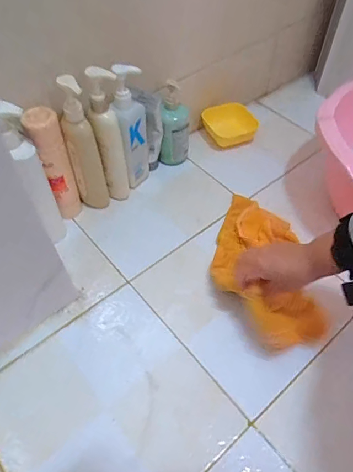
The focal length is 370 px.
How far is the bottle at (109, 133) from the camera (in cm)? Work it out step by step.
Endpoints: (98, 66), (113, 199)
Actual span ~ 24.7 cm
Span in the image = sqrt((113 - 98)**2 + (199 - 66)**2) = 134 px
Depth = focal length * actual span / span in the image = 370 * 24.7 / 134 = 68.2 cm
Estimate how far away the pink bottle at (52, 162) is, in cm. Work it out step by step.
Endpoints: (31, 107), (78, 214)
Actual span ~ 21.1 cm
Span in the image = sqrt((78 - 31)**2 + (214 - 107)**2) = 117 px
Depth = focal length * actual span / span in the image = 370 * 21.1 / 117 = 66.7 cm
